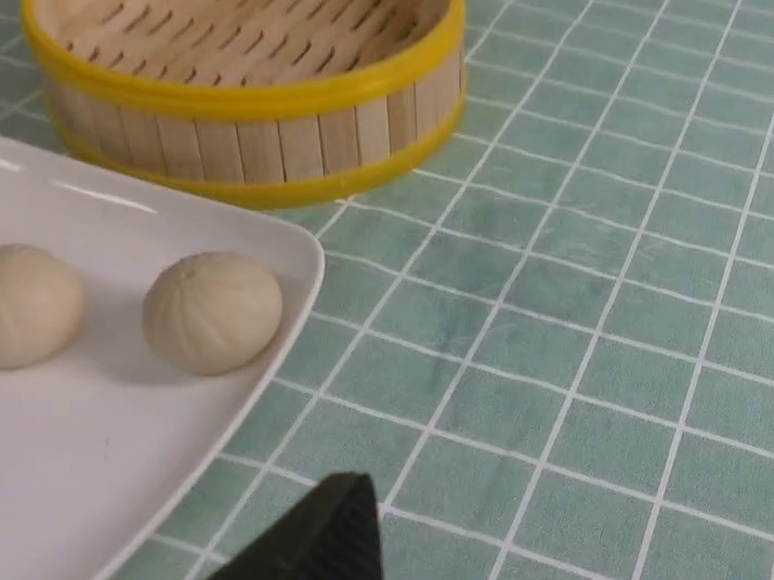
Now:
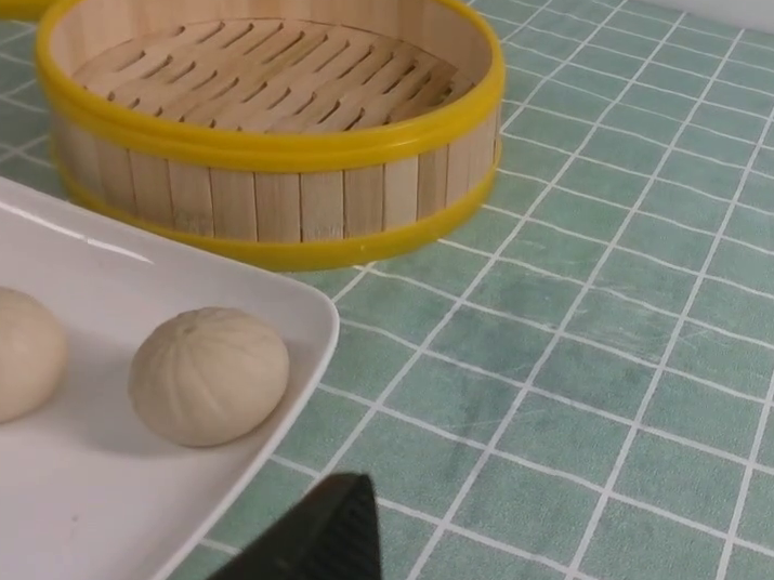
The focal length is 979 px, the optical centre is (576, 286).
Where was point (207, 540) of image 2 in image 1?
[223, 454]
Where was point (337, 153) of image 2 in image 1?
[310, 99]
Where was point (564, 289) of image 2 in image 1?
[531, 210]
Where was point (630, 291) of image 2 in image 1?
[592, 209]
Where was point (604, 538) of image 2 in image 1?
[569, 433]
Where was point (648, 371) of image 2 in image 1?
[609, 283]
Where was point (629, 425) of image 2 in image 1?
[591, 334]
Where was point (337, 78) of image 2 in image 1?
[307, 18]
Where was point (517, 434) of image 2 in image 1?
[491, 347]
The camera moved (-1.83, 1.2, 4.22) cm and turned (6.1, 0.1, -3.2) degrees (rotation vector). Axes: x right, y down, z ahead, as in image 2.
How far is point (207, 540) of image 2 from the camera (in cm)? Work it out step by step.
Match in image 1: (223, 454)
Lens distortion: small
With the camera's turn undone = (223, 454) rotated by (-6.1, -0.1, 3.2) degrees = (201, 543)
Disparity in x = 201 - 207 = -6 px, too small to triangulate
Depth by eye ≈ 32.6 cm
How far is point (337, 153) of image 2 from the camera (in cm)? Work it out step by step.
Match in image 1: (310, 99)
Lens distortion: small
With the camera's turn undone = (310, 99) rotated by (-6.1, -0.1, 3.2) degrees = (320, 191)
Disparity in y = 191 - 153 = 38 px
Pixels from centre = 191 - 286 = -95 px
Depth = (focal length × move down - pixels from centre × move ahead) / disparity = (979 × 1.2 - (-95) × 4.22) / 38 = (1174.8 - (-400.9)) / 38 = 1575.7 / 38 = 41.5 cm
